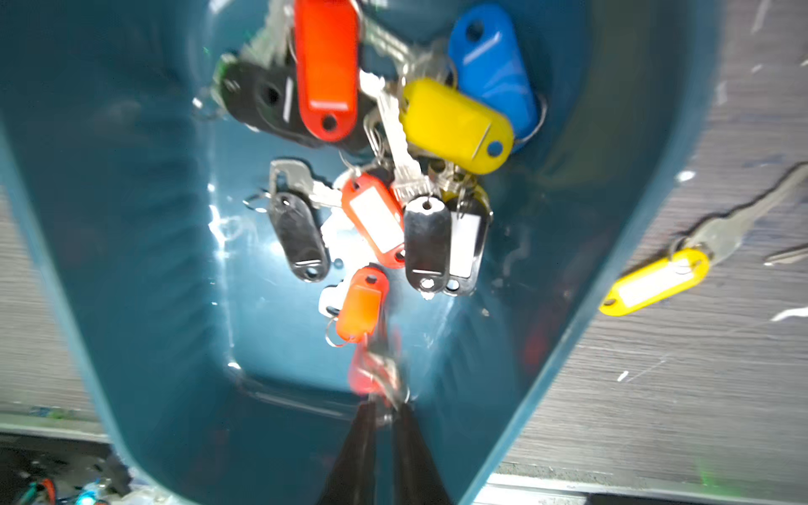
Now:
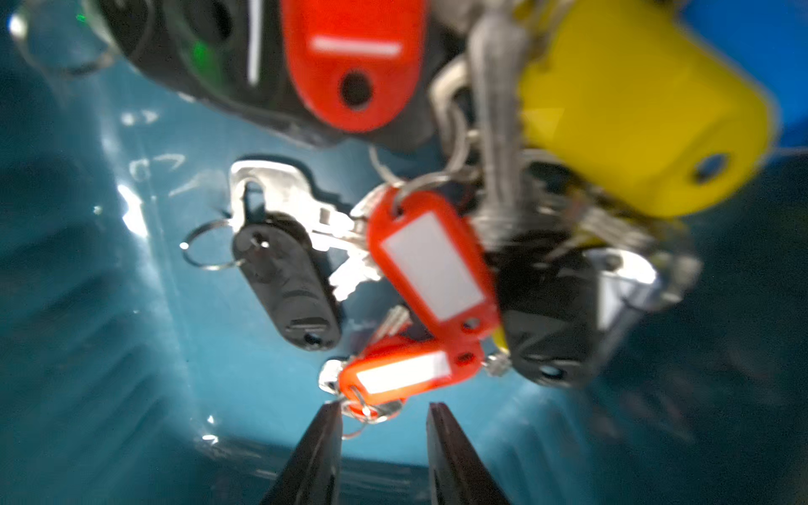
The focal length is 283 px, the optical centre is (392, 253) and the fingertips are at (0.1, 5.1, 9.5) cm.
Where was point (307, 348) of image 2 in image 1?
[308, 280]
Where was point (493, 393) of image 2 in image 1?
[431, 316]
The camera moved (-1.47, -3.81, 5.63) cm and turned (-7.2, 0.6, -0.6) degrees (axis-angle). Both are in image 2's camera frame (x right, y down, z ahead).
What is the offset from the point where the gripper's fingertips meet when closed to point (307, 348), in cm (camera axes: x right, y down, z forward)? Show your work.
Same point in image 1: (308, 280)
Lens distortion: small
Without the rotation = (308, 280) rotated by (7.2, -0.6, 0.6) degrees = (305, 243)
Shift in y = 243 - 348 = -105 px
Pixels from centre = 243 - 253 = -10 px
Depth = (focal length × move down - pixels from centre × move ahead) / shift = (283 × (-3.81) - (-10) × 5.63) / (-105) = (-1078.23 - (-56.3)) / (-105) = -1021.93 / (-105) = 9.7 cm
Right of the camera ≈ -2.9 cm
Down from the camera ≈ 3.0 cm
From the fingertips = (right, down, depth) - fingertips = (-2.9, 3.0, 9.7) - (0.1, 5.1, 9.5) = (-3.0, -2.1, 0.2) cm
Between the fingers? maybe
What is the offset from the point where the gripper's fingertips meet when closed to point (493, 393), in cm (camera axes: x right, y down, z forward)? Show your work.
Same point in image 1: (431, 316)
Lens distortion: small
Without the rotation = (431, 316) rotated by (7.2, -0.6, 0.6) degrees = (427, 280)
Shift in y = 280 - 393 = -113 px
Pixels from centre = 280 - 253 = 27 px
Depth = (focal length × move down - pixels from centre × move ahead) / shift = (283 × (-3.81) - 27 × 5.63) / (-113) = (-1078.23 - 152.01) / (-113) = -1230.24 / (-113) = 10.9 cm
Right of the camera ≈ 3.9 cm
Down from the camera ≈ 5.0 cm
From the fingertips = (right, down, depth) - fingertips = (3.9, 5.0, 10.9) - (0.1, 5.1, 9.5) = (3.8, -0.1, 1.4) cm
Between the fingers? maybe
